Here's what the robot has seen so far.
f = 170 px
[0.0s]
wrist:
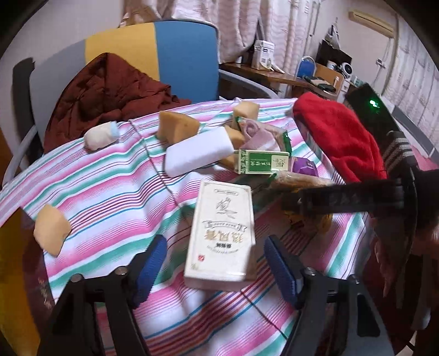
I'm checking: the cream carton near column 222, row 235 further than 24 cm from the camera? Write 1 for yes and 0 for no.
0
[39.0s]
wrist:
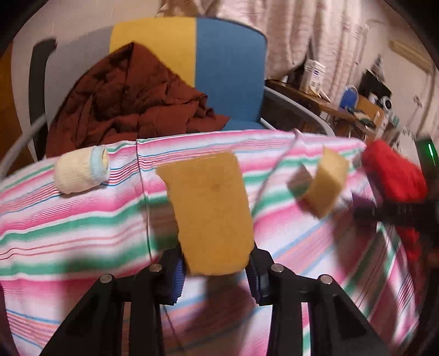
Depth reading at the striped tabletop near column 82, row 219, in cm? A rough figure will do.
Around 13 cm
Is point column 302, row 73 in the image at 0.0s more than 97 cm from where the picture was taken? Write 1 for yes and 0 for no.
1
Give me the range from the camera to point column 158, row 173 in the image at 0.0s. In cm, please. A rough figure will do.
Around 23 cm
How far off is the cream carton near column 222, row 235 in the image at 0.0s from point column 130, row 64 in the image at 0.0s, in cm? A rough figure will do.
Around 90 cm
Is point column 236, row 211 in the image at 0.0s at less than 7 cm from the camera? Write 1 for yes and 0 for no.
0
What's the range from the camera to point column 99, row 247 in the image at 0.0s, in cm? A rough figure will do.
Around 16 cm
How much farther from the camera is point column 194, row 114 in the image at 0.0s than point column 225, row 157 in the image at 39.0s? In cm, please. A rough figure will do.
27 cm
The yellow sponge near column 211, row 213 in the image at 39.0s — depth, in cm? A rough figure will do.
Around 9 cm
